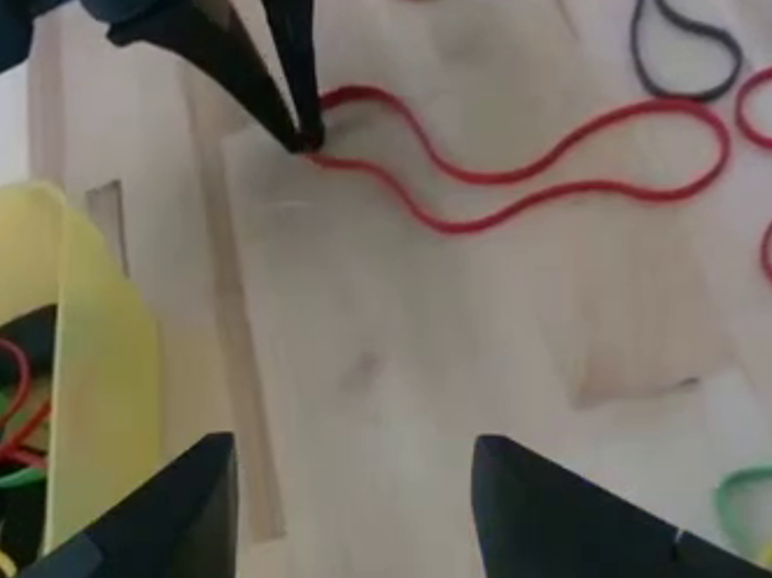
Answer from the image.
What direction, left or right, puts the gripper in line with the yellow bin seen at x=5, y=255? Left
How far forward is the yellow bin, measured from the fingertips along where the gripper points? 0.143 meters
